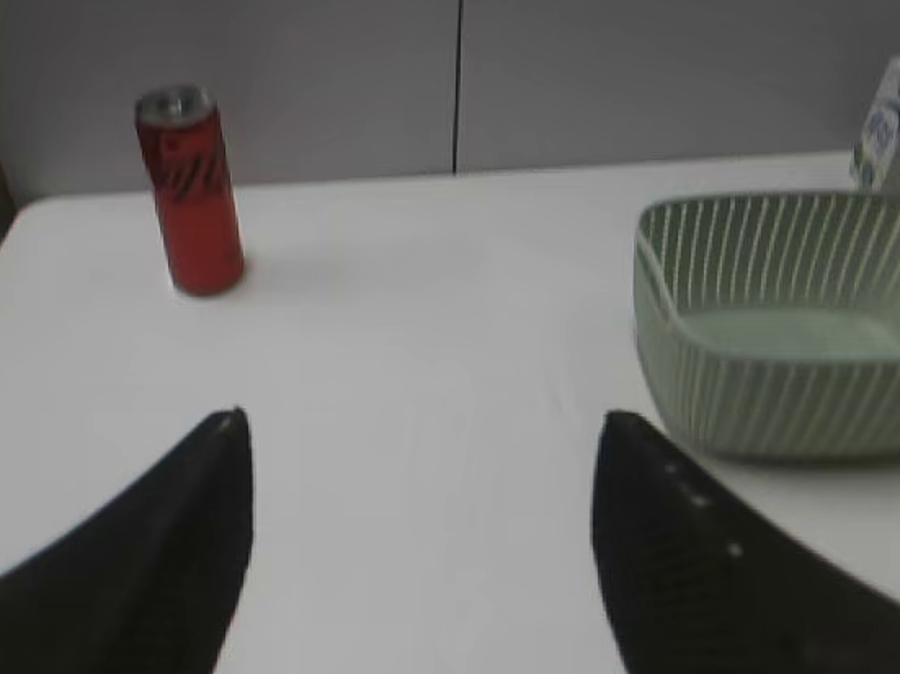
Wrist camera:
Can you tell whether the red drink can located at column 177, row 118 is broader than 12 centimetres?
no
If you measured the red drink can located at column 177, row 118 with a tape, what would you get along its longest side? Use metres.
0.151 metres
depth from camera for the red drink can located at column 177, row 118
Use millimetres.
536 millimetres
